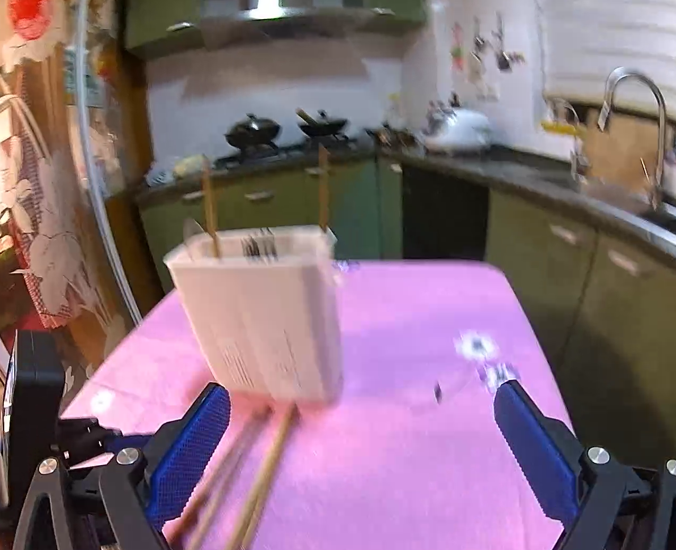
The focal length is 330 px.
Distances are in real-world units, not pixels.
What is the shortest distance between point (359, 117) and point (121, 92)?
60.67 inches

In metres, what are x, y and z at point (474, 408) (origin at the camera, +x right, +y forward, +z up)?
(0.127, 0.267, -0.124)

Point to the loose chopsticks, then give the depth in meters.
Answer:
(268, 477), 0.226 meters

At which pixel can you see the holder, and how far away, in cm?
(266, 318), 26.2 cm

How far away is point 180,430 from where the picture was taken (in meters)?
0.080

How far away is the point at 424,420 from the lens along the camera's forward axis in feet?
0.869

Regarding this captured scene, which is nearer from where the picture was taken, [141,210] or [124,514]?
[124,514]

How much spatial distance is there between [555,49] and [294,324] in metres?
1.635

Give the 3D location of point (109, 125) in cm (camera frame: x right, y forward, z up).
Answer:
(-109.6, 115.2, 72.7)

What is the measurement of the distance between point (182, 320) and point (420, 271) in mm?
386

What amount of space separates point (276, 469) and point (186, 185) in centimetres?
151.4

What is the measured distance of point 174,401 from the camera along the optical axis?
30.9 cm

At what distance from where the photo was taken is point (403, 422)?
0.267 m

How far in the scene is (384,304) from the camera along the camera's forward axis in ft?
1.464

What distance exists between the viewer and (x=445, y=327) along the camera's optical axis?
38.2cm

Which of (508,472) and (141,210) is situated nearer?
(508,472)

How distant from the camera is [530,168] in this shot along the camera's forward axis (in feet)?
3.471

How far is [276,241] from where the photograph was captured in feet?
0.912

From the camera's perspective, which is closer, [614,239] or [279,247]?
[279,247]
